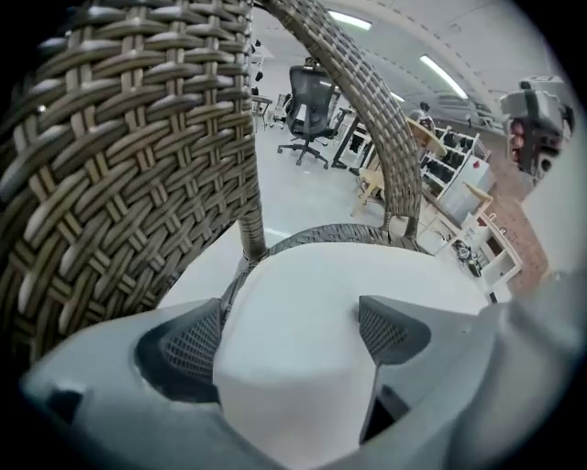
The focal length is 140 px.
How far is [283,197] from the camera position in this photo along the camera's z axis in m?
0.956

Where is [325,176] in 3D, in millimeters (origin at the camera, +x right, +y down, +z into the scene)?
(336, -575, 1418)

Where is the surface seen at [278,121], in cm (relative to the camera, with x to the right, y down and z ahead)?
(-46.5, -321.4, 346.9)

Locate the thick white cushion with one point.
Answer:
[312,341]

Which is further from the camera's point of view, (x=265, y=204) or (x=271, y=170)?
(x=271, y=170)

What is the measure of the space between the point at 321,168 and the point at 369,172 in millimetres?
683

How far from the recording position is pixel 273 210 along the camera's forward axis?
2.748 feet

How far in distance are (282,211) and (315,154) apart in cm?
115.7

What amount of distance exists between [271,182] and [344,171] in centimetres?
119.3

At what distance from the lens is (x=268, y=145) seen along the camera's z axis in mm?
1782

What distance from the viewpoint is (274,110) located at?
301.4 cm

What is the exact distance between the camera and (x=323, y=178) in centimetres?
136.7

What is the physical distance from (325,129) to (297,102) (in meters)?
0.405

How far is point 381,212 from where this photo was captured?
1.196 meters

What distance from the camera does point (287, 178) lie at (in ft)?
3.832

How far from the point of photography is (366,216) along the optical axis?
3.537 feet

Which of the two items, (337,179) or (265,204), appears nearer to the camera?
(265,204)
